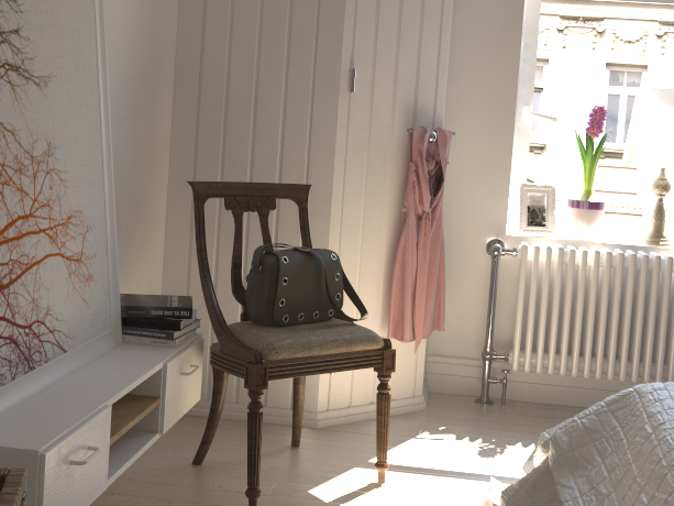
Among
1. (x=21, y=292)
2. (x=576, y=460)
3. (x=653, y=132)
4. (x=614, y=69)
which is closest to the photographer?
(x=21, y=292)

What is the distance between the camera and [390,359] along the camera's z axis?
3.03 metres

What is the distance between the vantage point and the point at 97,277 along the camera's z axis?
8.57 ft

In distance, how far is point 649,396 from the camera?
7.82 ft

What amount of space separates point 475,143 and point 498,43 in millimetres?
426

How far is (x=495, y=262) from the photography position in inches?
156

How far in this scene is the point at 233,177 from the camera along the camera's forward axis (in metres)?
3.53

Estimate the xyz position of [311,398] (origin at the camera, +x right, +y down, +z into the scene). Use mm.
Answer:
(-91, 528, 3581)

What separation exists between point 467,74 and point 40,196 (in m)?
2.21

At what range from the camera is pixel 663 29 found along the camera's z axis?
13.5 feet

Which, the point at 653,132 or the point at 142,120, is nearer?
the point at 142,120

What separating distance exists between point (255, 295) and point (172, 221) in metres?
0.79

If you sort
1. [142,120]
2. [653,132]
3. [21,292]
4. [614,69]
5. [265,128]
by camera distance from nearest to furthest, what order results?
[21,292]
[142,120]
[265,128]
[653,132]
[614,69]

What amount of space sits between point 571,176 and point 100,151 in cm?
231

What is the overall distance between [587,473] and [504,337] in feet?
5.74

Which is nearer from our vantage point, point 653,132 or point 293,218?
point 293,218

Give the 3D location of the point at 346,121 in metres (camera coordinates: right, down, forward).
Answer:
(0.04, -0.48, 3.48)

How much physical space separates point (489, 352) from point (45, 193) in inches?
87.4

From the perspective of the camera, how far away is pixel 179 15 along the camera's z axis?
11.4ft

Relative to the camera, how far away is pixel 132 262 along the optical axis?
327 centimetres

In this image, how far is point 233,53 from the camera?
11.4ft

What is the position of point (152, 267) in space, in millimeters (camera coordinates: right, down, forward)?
(-655, 51, 3479)

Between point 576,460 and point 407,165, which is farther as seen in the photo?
point 407,165
